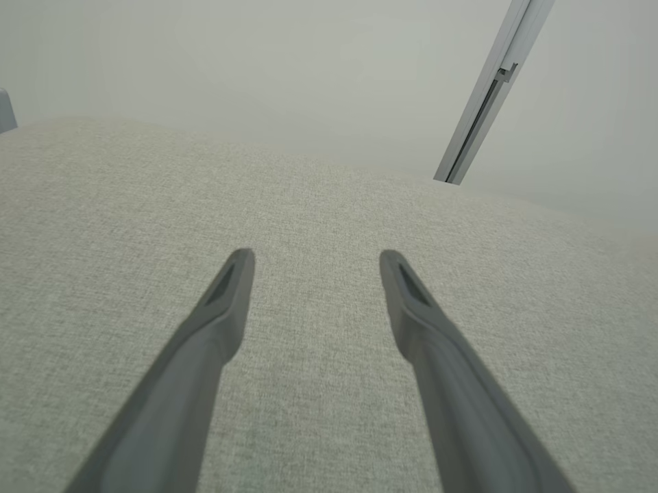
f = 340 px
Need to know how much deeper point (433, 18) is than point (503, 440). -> From the camera, point (433, 18) is more distant than point (503, 440) by 517 millimetres.
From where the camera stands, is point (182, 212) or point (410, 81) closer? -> Of point (182, 212) and point (410, 81), the shallower in depth is point (182, 212).
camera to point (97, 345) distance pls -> The camera depth at point (97, 345) is 162 millimetres.
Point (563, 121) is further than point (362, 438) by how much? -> Seen from the camera, point (563, 121) lies further off than point (362, 438) by about 504 millimetres.
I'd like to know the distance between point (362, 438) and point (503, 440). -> From point (362, 438) to point (503, 440) it is 118 millimetres.
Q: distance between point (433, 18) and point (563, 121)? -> Between point (433, 18) and point (563, 121), the distance is 338 millimetres.
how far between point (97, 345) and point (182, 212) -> The distance from point (97, 345) to point (182, 212) is 120 millimetres.
